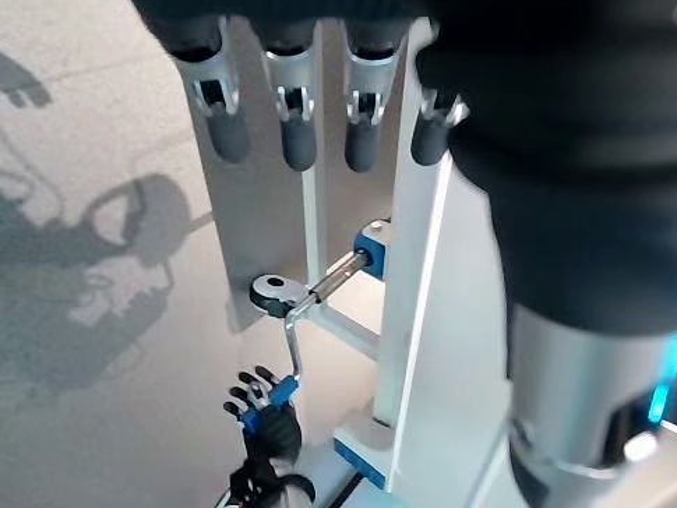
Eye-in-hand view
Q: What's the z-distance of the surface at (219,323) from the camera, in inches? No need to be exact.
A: 39
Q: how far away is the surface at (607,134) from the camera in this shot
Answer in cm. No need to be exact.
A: 6
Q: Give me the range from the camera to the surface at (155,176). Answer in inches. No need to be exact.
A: 28
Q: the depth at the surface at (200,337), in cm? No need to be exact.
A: 95
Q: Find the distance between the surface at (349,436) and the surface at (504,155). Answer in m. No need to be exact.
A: 0.60
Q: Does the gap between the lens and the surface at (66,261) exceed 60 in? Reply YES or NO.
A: NO
